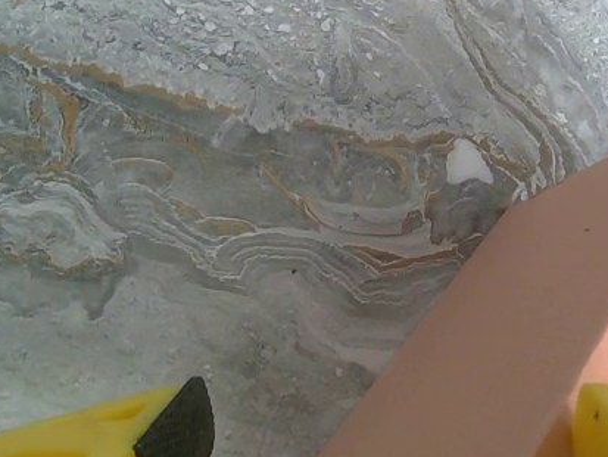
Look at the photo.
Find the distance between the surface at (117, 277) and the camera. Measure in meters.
approx. 0.164 m
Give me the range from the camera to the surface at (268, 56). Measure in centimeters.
approx. 18.8 cm
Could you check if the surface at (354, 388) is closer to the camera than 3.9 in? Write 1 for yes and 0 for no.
0
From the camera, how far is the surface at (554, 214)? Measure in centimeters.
approx. 16.3 cm
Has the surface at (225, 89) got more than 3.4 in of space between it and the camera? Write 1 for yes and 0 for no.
1
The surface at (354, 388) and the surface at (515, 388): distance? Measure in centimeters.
approx. 8.3 cm
